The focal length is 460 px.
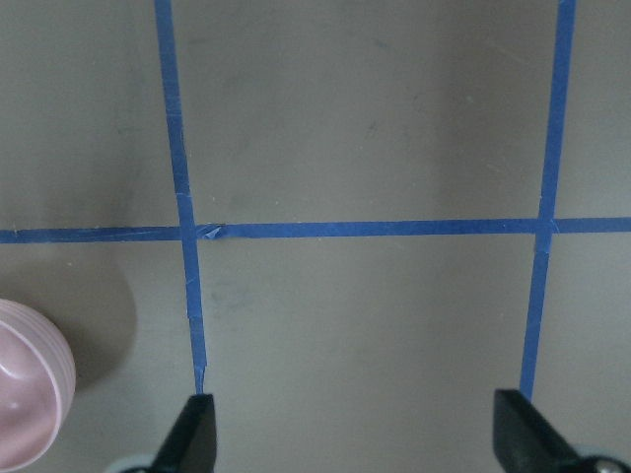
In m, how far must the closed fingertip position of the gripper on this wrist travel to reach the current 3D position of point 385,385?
0.177

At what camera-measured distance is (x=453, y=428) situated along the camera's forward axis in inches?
13.18

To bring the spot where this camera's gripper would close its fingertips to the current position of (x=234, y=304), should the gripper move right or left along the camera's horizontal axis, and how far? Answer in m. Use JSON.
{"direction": "left", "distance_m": 0.069}

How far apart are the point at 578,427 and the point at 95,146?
38.8 centimetres

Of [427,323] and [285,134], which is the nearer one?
[285,134]

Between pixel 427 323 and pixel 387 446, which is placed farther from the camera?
pixel 387 446

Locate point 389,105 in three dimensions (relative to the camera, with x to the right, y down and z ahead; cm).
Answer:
(4.4, -8.0, 27.7)

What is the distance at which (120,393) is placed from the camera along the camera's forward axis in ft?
1.106

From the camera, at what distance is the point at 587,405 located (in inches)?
12.93

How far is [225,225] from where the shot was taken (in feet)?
0.983

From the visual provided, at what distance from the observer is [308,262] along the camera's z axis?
0.999ft

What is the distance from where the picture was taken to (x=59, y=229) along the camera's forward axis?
0.304m

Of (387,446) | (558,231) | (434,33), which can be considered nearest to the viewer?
(434,33)

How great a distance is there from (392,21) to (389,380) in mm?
235

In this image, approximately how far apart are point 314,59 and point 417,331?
0.622 feet

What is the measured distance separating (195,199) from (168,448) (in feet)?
0.665

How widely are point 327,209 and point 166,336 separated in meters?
0.146

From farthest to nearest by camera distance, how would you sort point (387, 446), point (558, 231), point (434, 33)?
1. point (387, 446)
2. point (558, 231)
3. point (434, 33)

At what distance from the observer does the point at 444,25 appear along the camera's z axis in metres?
0.264

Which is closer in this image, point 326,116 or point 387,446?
point 326,116

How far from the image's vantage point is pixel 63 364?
28.8 cm

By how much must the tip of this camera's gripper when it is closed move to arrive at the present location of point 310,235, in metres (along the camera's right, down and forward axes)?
(-0.017, -0.060, 0.139)

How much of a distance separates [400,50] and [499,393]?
203 mm

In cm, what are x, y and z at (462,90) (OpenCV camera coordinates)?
(8.7, -8.9, 27.3)

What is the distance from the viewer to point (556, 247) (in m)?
0.298

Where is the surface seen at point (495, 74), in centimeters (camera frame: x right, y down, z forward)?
(10.6, -9.7, 27.0)

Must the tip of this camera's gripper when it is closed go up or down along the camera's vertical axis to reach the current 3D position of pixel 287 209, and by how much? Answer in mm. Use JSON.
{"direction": "up", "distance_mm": 76}
